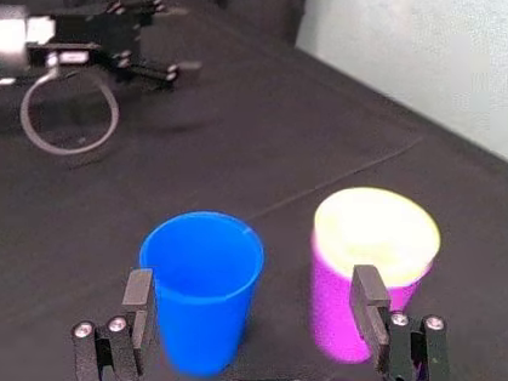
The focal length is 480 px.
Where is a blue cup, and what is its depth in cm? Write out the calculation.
Position in the image: (203, 256)
Opposite edges: (170, 359), (215, 212)
Apparent size = sqrt((215 - 170)^2 + (359 - 212)^2) = 154 px
True size: about 9.2 cm
Distance from the camera = focal length * true size / apparent size = 480 * 9.2 / 154 = 28.7 cm
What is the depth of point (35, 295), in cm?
32.6
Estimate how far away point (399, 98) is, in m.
0.906
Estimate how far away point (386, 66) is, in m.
0.913
